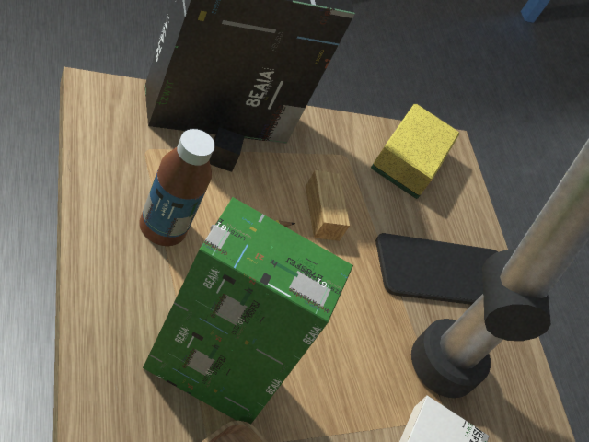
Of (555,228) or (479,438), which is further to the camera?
(479,438)

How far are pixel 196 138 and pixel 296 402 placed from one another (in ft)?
0.82

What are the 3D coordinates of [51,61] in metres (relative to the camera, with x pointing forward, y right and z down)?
(1.955, -0.557, -0.366)

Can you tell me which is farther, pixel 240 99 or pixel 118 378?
pixel 240 99

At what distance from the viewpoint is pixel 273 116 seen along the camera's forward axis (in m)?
0.91

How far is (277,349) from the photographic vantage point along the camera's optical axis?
639 millimetres

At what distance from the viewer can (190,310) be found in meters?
0.65

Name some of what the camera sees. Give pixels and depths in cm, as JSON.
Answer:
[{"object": "box", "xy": [247, 312], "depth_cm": 62.3}, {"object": "bottle", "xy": [178, 189], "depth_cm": 74.7}]

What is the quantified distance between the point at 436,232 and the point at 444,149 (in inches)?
3.96

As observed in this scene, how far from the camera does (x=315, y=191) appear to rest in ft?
2.94

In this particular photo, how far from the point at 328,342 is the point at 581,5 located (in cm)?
258.5

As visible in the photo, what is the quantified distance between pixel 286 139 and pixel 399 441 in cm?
35.5

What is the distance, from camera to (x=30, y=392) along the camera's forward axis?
4.827 ft

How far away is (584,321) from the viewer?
2070 mm

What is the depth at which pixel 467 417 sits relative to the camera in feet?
2.68

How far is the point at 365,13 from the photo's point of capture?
252.3 cm

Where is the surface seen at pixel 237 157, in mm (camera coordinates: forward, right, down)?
(881, -59, -66)

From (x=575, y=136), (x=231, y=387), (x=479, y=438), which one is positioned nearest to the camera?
(x=231, y=387)
